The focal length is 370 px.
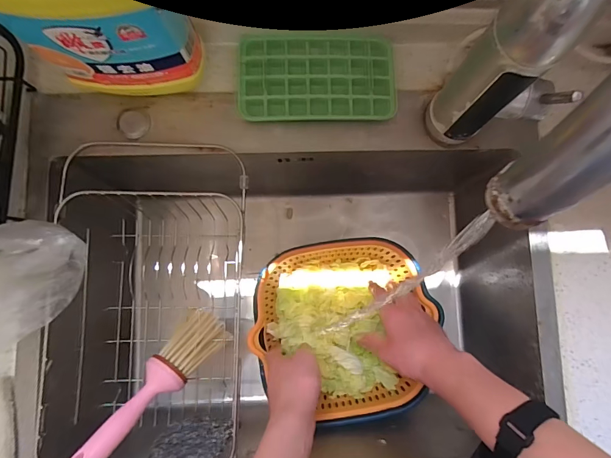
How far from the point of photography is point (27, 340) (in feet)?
1.361

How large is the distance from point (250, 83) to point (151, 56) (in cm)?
10.8

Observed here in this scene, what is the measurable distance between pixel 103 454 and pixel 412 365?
0.338 m

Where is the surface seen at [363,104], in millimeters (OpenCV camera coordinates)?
(68, -144, 425)

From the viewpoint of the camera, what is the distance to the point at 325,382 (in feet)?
1.756

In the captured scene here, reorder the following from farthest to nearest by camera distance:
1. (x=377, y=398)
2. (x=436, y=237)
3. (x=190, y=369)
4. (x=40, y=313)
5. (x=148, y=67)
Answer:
(x=436, y=237) → (x=377, y=398) → (x=190, y=369) → (x=40, y=313) → (x=148, y=67)

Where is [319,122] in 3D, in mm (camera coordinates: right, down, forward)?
(18, -127, 441)

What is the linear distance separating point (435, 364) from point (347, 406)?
175 millimetres

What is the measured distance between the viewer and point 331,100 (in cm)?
42.4

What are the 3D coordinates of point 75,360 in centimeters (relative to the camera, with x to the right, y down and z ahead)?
(-26.3, 15.1, 44.8)

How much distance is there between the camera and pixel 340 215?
62.6cm

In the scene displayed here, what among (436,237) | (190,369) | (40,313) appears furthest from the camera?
(436,237)

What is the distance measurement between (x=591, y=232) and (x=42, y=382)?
2.094ft

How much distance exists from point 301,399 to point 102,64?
1.218 ft

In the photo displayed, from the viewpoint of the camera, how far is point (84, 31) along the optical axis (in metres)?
0.315

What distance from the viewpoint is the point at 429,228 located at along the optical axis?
2.004 ft

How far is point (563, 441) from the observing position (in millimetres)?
285

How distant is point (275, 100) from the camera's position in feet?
1.397

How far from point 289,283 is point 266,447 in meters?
0.261

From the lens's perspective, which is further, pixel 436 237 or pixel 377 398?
pixel 436 237

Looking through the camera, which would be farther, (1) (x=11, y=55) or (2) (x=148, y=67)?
(1) (x=11, y=55)

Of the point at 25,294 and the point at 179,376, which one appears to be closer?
the point at 25,294

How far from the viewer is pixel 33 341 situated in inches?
16.43
